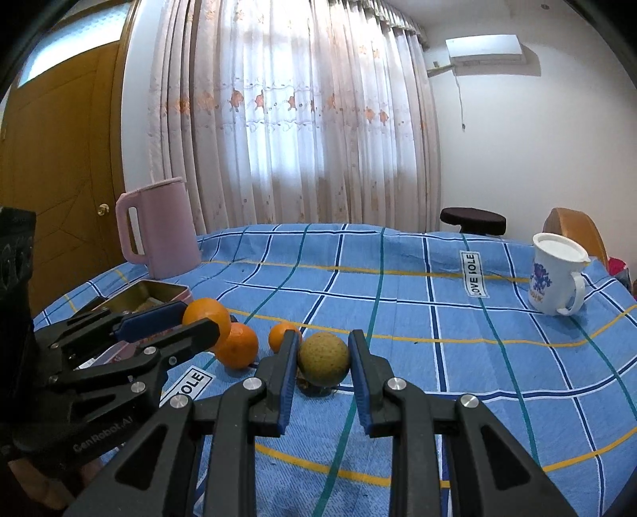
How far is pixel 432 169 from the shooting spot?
203.9cm

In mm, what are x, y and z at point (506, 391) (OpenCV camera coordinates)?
(163, 104, 150)

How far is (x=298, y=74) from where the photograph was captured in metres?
1.07

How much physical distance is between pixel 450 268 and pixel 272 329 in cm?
28.9

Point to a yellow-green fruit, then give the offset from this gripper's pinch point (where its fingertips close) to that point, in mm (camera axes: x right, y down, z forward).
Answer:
[325,358], offset (1, 1, -27)

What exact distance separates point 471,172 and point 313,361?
2571 millimetres

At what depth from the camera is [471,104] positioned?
63.44 inches

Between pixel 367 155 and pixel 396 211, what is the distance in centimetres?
61.1

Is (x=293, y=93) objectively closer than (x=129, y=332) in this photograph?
No

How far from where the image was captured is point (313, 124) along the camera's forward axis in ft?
4.13

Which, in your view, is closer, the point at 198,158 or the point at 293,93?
the point at 198,158

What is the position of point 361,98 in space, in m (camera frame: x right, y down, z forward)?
(0.280, -1.211, 1.360)

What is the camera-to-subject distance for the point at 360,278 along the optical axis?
0.39 m

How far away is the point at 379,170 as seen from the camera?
1659 mm

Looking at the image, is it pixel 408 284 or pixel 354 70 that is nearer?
pixel 408 284

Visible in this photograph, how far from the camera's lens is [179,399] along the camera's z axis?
6.4 centimetres

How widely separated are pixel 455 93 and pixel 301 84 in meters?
1.72

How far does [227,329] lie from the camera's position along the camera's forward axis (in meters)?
0.15
